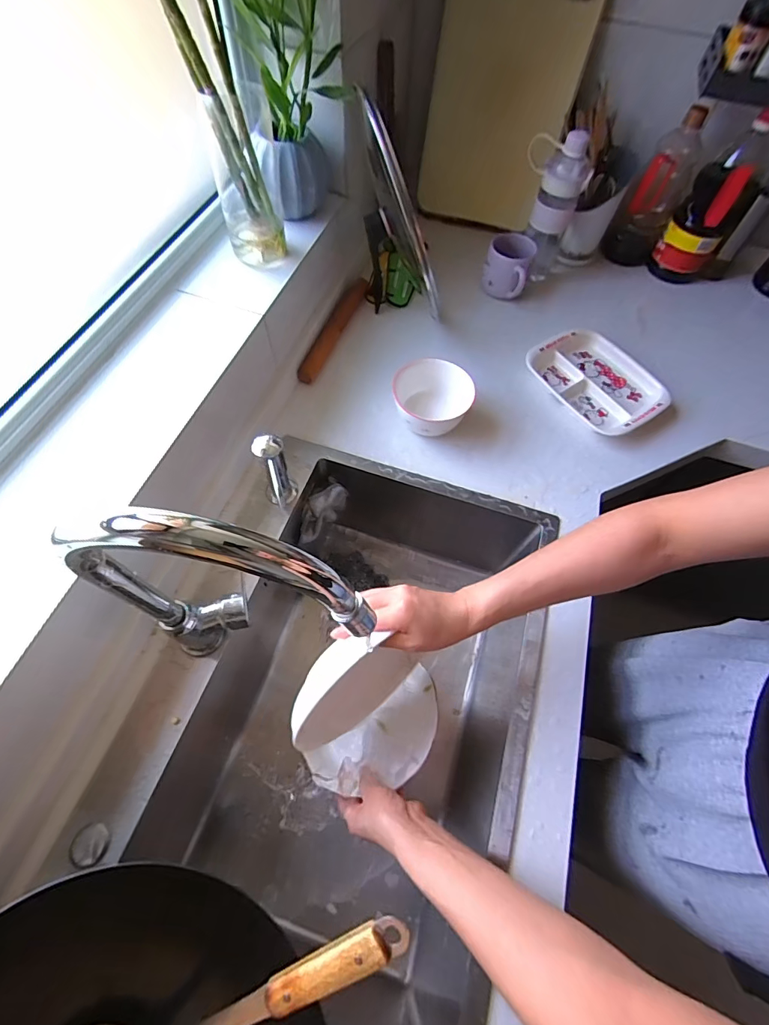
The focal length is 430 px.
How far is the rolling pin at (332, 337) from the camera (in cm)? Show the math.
Opposite edges: (364, 278), (301, 382)
Physical size ≈ 22.4 cm
Apparent size = √((364 − 301)² + (382 − 278)²) = 122 px
Distance = focal length × physical size ÷ apparent size = 430 × 22.4 ÷ 122 = 79.0 cm
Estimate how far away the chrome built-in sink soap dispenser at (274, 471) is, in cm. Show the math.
Opposite edges: (261, 435), (290, 508)
Physical size ≈ 10.6 cm
Apparent size = √((290 − 261)² + (508 − 435)²) = 79 px
Distance = focal length × physical size ÷ apparent size = 430 × 10.6 ÷ 79 = 57.7 cm
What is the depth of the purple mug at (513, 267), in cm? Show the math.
Opposite edges: (518, 233), (496, 299)
Physical size ≈ 13.7 cm
Apparent size = √((518 − 496)² + (299 − 233)²) = 70 px
Distance = focal length × physical size ÷ apparent size = 430 × 13.7 ÷ 70 = 84.2 cm
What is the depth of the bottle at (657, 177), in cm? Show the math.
Opposite edges: (706, 105), (616, 263)
Physical size ≈ 34.7 cm
Apparent size = √((706 − 616)² + (263 − 105)²) = 182 px
Distance = focal length × physical size ÷ apparent size = 430 × 34.7 ÷ 182 = 82.0 cm
